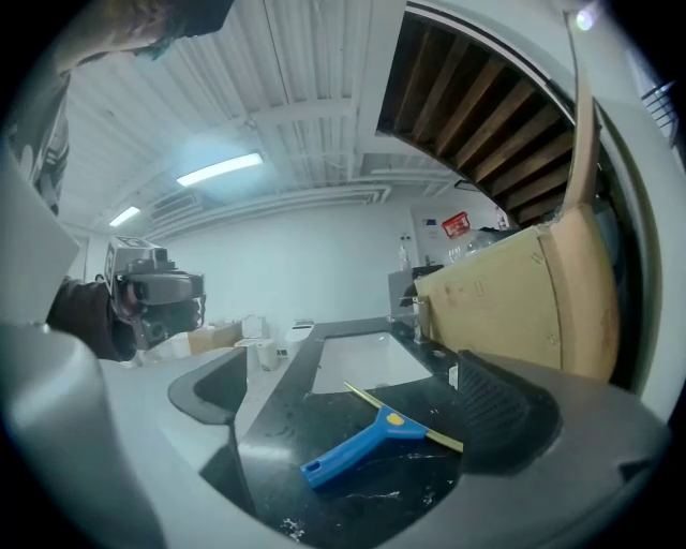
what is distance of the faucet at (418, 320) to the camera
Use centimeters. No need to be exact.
53 cm.
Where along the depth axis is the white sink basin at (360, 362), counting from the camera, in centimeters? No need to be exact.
I'd estimate 49 cm.
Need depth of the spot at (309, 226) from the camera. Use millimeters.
Around 2752 mm.
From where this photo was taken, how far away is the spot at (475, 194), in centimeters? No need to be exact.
I'd say 296 cm.
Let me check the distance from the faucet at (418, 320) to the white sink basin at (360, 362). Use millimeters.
Roughly 247 mm in a straight line.
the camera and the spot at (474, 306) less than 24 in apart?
Yes.
